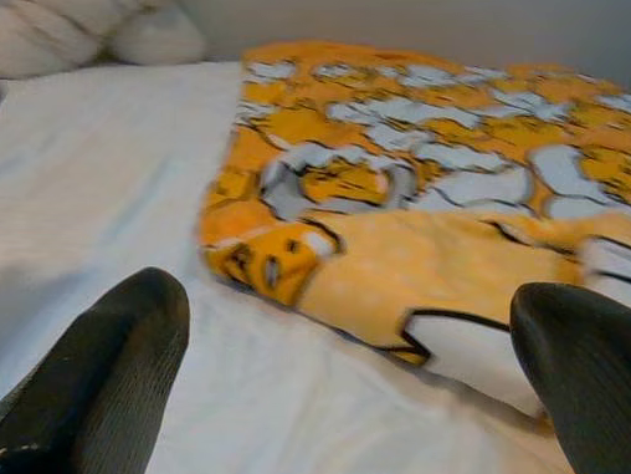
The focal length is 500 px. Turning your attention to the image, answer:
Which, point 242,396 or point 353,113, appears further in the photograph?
point 353,113

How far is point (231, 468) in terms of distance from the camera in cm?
25.0

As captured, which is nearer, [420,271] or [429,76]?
[420,271]

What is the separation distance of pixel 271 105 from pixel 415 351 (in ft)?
1.98

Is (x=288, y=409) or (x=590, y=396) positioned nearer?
(x=590, y=396)

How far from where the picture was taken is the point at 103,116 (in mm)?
767

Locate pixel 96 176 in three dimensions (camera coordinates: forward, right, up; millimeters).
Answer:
(573, -249, 68)

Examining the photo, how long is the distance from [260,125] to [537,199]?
367mm

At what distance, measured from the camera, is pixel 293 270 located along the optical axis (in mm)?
359

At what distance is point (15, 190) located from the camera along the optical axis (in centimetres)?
53.9

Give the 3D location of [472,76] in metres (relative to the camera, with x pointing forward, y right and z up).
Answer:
(1.026, 0.317, 0.322)

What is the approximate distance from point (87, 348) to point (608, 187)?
1.996ft

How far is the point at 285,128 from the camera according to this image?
68.4 cm

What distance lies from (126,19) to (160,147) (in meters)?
0.53

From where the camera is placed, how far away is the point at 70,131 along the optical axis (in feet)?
2.33

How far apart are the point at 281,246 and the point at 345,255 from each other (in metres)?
0.05

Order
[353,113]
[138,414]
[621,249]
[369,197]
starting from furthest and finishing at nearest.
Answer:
[353,113] → [369,197] → [621,249] → [138,414]

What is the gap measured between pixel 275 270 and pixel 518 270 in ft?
0.55

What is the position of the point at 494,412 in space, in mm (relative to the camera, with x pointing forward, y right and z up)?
(280, 101, -99)

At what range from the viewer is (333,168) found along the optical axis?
566 mm

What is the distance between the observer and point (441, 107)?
81.8 cm

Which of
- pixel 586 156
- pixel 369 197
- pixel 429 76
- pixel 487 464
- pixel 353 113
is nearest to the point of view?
pixel 487 464

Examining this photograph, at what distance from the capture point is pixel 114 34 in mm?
1037
